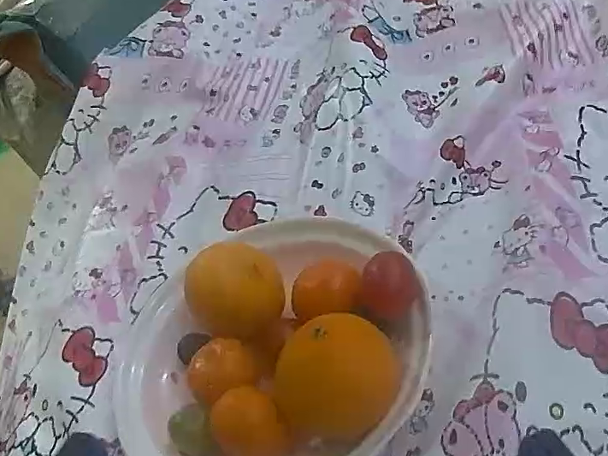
> To start with the leftmost of the two items in the image, which should the arm pick up, the green fruit @ (188, 426) or the tomato @ (387, 275)?
A) the green fruit B) the tomato
A
> To grab the white plate @ (150, 392), should the gripper move toward the left or right side of the image?
A) left B) right
A
